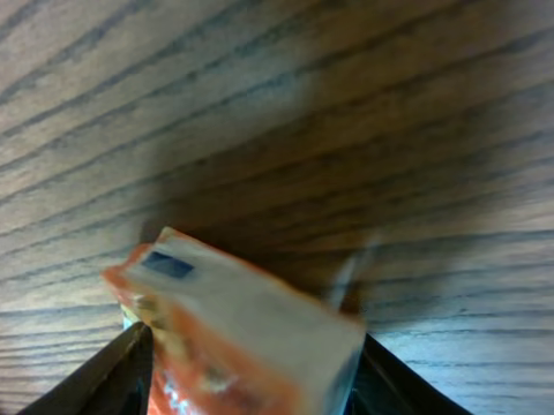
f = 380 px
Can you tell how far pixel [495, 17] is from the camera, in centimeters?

It's 6.4 cm away.

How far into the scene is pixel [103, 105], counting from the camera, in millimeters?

Pixel [103, 105] sits about 80 mm away.

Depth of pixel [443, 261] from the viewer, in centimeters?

The depth is 8.5 cm.

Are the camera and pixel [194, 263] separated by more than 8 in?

no

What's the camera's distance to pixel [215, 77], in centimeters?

Its depth is about 7.5 cm.

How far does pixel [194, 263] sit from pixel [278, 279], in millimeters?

Somewhere around 21 mm.

